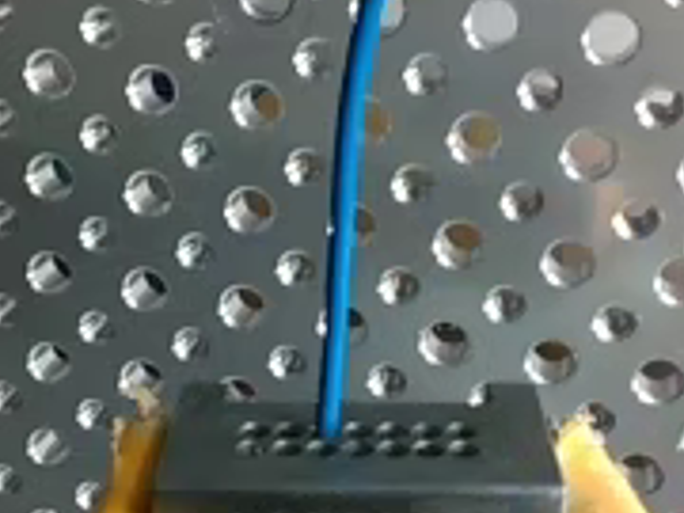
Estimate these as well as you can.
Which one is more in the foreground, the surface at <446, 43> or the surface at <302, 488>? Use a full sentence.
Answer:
In the comparison between the surface at <446, 43> and the surface at <302, 488>, the closer to the camera is the surface at <302, 488>.
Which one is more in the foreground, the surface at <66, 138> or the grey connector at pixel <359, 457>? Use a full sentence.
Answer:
In the comparison between the surface at <66, 138> and the grey connector at pixel <359, 457>, the closer to the camera is the grey connector at pixel <359, 457>.
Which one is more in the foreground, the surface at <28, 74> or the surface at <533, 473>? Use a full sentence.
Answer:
In the comparison between the surface at <28, 74> and the surface at <533, 473>, the closer to the camera is the surface at <533, 473>.
